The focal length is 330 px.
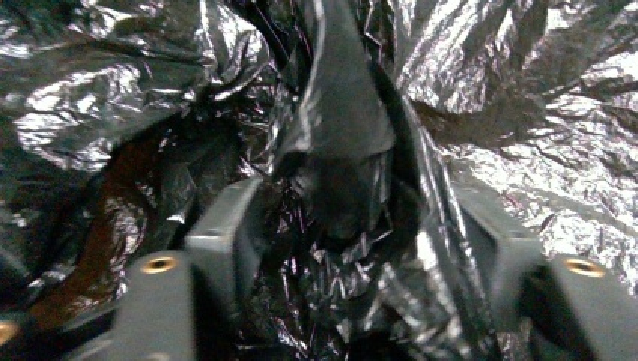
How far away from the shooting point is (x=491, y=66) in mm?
108

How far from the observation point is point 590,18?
93 mm

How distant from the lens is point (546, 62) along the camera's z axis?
10.1 cm

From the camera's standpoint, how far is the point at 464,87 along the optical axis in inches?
4.42

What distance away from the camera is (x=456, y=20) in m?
0.109

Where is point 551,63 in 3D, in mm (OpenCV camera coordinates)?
(73, -37, 101)

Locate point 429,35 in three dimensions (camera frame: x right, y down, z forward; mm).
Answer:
(38, -50, 112)

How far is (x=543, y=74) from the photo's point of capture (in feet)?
0.339

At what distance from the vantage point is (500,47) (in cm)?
10.5

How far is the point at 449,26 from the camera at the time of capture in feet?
0.361

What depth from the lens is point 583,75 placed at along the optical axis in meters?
0.102

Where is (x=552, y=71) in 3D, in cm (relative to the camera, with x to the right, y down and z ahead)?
(7.5, -3.5, 10.3)
